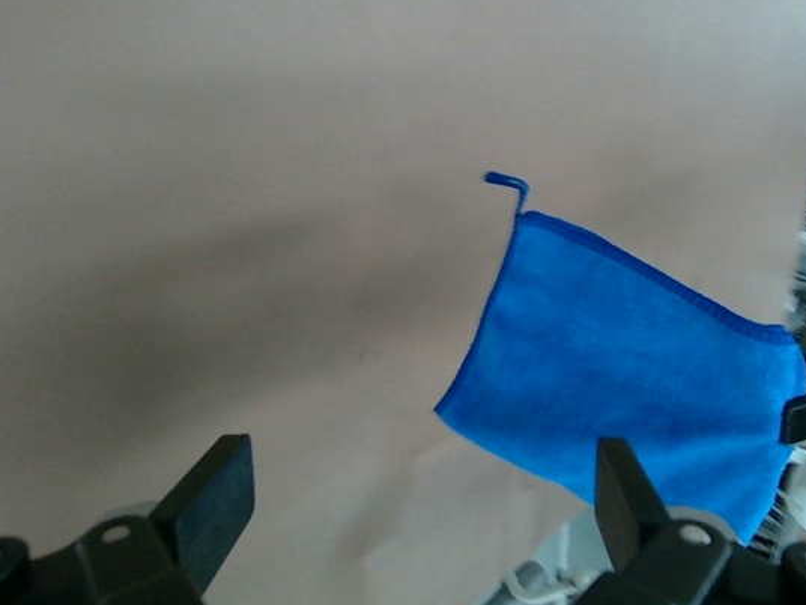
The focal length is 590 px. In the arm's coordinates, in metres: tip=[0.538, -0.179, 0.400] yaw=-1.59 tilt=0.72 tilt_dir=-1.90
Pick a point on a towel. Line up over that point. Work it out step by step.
Towel: at (594, 346)
Spot straight below the gripper: (119, 222)
Error right in the picture ~ 0.164 m
Error up in the picture ~ -0.038 m
Picture right, in the arm's axes = (cos(yaw), sin(yaw)) = (cos(-1.59), sin(-1.59)) = (-0.019, -1.000)
Picture up, in the arm's axes = (-sin(yaw), cos(yaw)) = (1.000, -0.019)
Move = error right * picture right + error up * picture up = 0.164 * (-0.019, -1.000) + (-0.038) * (1.000, -0.019) = (-0.041, -0.163) m
New position = tip + move = (0.538, -0.179) + (-0.041, -0.163) = (0.497, -0.342) m
Length of the move = sqrt((-0.041)**2 + (-0.163)**2) = 0.168 m
Lined up before moving (within 0.02 m)? 0.168 >= 0.02, so no
